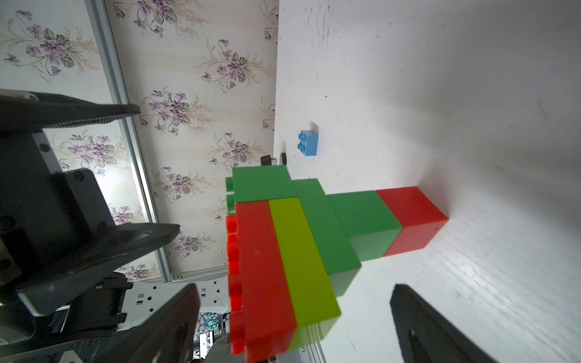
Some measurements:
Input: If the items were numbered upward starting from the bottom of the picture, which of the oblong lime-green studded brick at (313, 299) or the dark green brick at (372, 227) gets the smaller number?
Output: The oblong lime-green studded brick.
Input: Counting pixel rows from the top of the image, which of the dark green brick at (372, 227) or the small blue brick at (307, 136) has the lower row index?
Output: The small blue brick.
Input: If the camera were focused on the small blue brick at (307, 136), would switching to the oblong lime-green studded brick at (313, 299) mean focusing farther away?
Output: No.
